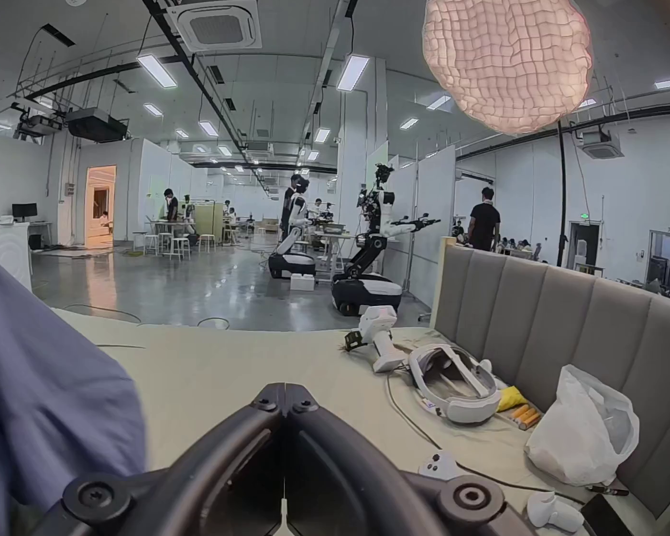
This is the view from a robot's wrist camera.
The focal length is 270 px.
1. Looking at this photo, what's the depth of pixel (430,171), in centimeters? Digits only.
296.2
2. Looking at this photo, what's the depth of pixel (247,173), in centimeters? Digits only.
672.9
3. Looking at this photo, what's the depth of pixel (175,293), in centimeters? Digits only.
274.9
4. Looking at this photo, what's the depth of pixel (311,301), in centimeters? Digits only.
300.4
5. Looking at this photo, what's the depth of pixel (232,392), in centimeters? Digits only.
56.1
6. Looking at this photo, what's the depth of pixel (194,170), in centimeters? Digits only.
636.4
